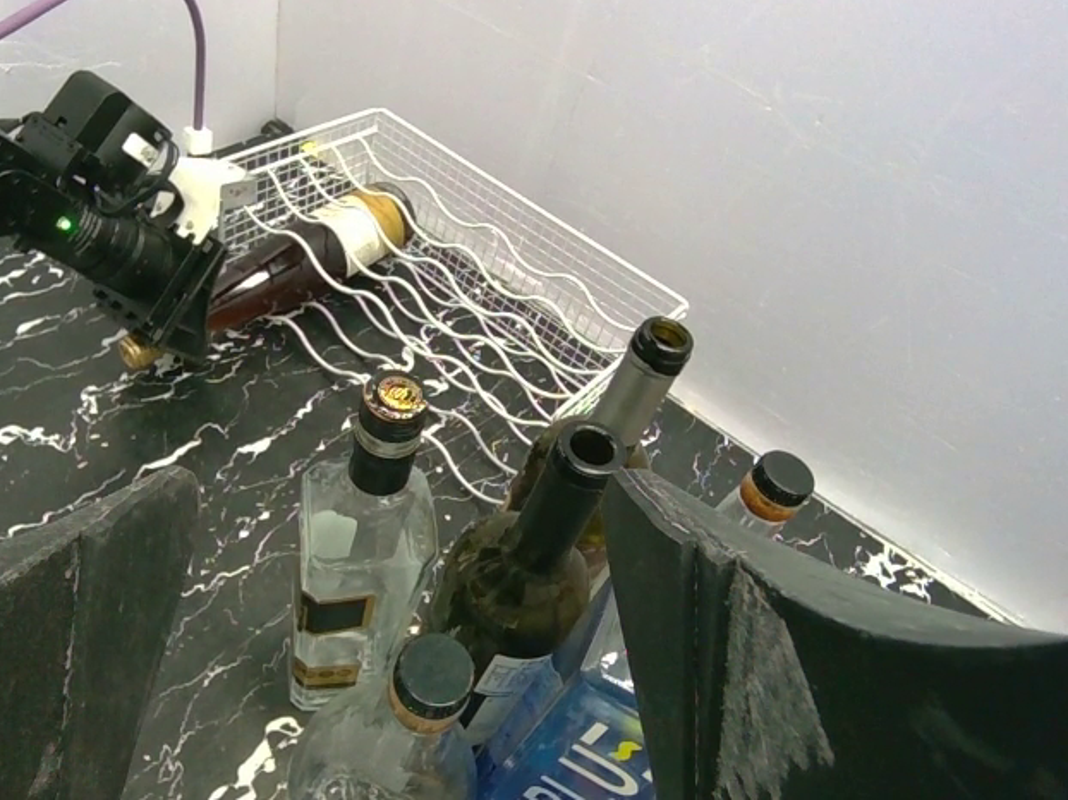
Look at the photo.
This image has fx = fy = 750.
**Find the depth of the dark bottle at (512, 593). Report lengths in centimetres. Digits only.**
34.9

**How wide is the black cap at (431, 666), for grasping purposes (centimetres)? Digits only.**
2.7

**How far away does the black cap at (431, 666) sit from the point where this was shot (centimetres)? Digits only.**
26.0

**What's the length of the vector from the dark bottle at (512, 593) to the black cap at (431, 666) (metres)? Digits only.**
0.096

